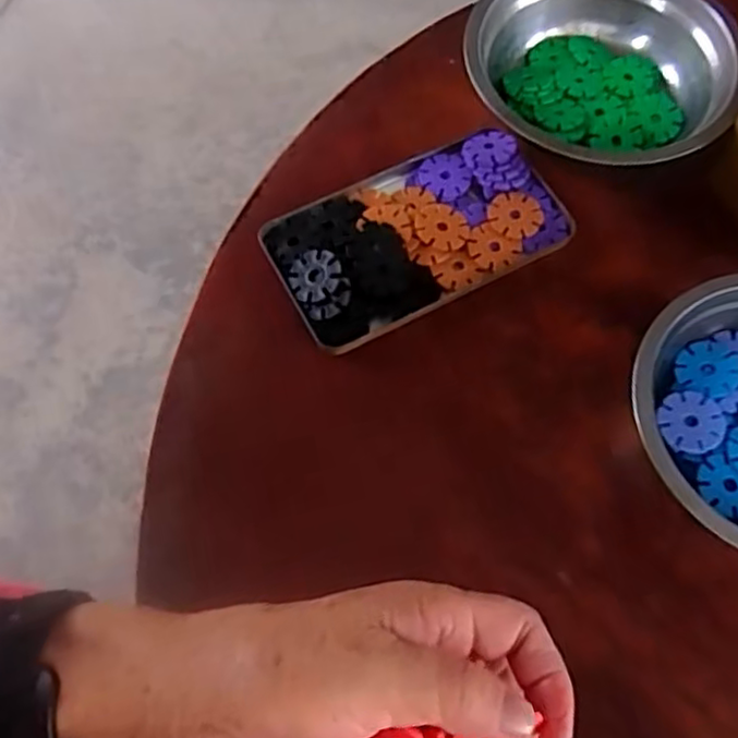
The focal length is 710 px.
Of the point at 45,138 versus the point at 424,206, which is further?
the point at 45,138

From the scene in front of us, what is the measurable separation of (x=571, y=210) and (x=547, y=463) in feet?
0.507

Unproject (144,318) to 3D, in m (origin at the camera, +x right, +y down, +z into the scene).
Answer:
(-0.309, -0.069, 0.987)

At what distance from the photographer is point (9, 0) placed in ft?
4.036

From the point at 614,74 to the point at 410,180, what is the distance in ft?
0.502

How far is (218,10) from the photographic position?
1.171 metres

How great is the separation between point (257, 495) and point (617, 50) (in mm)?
361

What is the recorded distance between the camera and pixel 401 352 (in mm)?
388

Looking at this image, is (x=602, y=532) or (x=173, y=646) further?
(x=602, y=532)

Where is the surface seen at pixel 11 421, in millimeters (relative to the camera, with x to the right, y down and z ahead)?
(-457, 67, 922)

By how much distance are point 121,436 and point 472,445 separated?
67.8 centimetres

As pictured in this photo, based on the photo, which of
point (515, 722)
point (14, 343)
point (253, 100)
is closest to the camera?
point (515, 722)

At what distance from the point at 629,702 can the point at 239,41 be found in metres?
1.125

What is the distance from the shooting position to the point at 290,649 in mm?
216

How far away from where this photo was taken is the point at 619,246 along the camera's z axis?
1.352 feet

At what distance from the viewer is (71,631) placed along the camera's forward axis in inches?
9.22

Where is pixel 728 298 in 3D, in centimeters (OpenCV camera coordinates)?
(18.5, -3.6, 35.8)

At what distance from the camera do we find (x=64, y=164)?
1099mm

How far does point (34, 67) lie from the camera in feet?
3.945

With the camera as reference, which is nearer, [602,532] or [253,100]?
[602,532]

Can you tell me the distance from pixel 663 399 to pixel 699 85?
20.2 centimetres

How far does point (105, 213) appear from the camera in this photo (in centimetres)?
105.7

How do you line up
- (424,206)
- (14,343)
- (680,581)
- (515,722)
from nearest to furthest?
(515,722) → (680,581) → (424,206) → (14,343)
